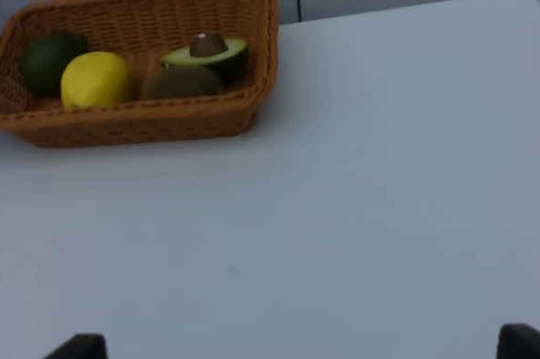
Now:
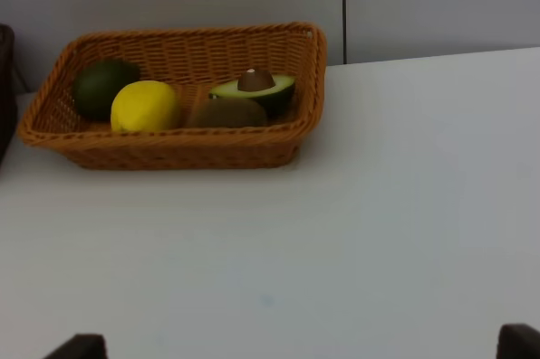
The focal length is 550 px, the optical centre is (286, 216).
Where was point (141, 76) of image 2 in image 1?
[90, 46]
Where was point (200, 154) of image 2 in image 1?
[157, 126]
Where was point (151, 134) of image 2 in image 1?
[104, 109]
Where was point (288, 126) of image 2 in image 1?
[243, 93]
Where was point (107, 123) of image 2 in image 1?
[59, 99]
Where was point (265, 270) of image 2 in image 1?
[230, 240]
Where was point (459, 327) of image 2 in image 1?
[418, 282]
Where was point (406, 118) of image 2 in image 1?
[362, 76]
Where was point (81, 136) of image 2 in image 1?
[32, 116]
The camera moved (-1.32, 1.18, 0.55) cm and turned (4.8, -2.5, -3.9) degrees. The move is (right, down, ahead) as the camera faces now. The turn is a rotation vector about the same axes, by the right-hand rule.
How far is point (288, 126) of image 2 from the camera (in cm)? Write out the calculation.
Match in image 1: (243, 93)
Lens distortion: small
With the camera's turn undone = (243, 93) rotated by (-4.8, 2.5, 3.9) degrees = (274, 139)
Disparity in x = 274 - 288 = -14 px
Pixels from centre = 274 - 286 = -12 px
Depth = (focal length * move right - pixels from centre * move ahead) / disparity = (550 * (-1.32) - (-12) * 0.55) / (-14) = (-726 - (-6.6)) / (-14) = -719.4 / (-14) = 51.4 cm
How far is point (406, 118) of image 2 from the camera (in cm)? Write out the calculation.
Match in image 1: (362, 76)
Lens distortion: small
With the camera's turn undone = (362, 76) rotated by (-4.8, 2.5, 3.9) degrees = (393, 129)
Disparity in x = 393 - 406 = -13 px
Pixels from centre = 393 - 286 = 107 px
Depth = (focal length * move right - pixels from centre * move ahead) / disparity = (550 * (-1.32) - 107 * 0.55) / (-13) = (-726 - 58.85) / (-13) = -784.85 / (-13) = 60.4 cm
